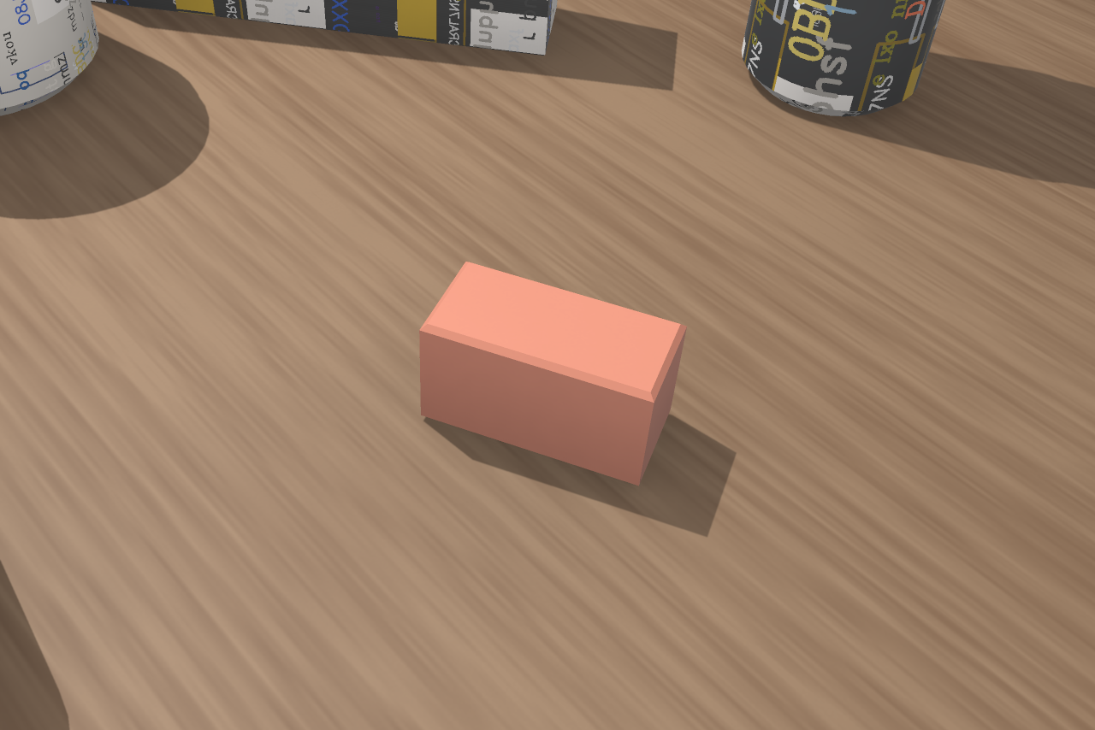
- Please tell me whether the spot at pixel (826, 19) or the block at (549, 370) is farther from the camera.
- the spot at pixel (826, 19)
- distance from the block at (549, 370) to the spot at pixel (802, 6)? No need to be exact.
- 177 mm
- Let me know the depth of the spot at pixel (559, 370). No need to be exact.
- 264 mm
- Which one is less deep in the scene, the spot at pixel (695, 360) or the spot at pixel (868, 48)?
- the spot at pixel (695, 360)
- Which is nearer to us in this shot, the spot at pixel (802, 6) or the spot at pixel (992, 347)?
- the spot at pixel (992, 347)
